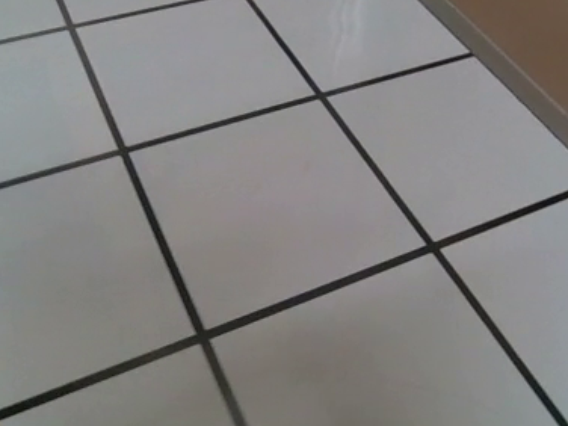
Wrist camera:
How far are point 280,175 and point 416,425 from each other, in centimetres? 11.9 cm.
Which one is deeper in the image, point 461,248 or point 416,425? Point 461,248.
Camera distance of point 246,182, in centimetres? 26.1 cm.
